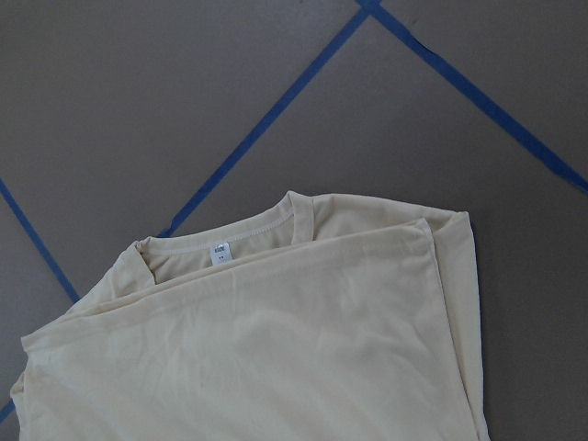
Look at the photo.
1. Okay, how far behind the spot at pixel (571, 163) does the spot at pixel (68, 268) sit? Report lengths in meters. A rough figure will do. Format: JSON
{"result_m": 0.14}
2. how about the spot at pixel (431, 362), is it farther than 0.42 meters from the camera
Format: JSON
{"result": false}
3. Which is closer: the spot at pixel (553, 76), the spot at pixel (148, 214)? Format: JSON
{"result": "spot at pixel (553, 76)"}
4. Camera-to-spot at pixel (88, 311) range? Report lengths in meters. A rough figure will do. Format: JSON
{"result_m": 0.41}
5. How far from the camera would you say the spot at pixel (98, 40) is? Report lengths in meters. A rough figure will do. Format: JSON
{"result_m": 0.44}
